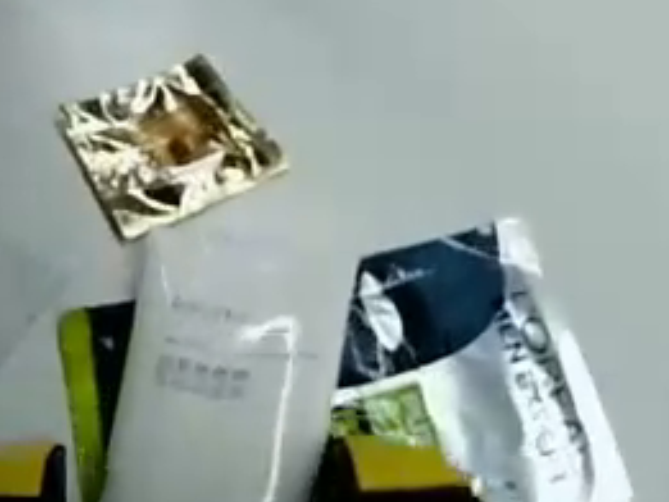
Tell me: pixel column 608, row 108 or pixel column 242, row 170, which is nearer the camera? Pixel column 242, row 170
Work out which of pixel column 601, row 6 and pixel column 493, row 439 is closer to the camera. Pixel column 493, row 439
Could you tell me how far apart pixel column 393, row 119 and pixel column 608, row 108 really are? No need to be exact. Approx. 14 centimeters
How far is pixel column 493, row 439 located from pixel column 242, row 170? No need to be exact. Approx. 12 centimeters
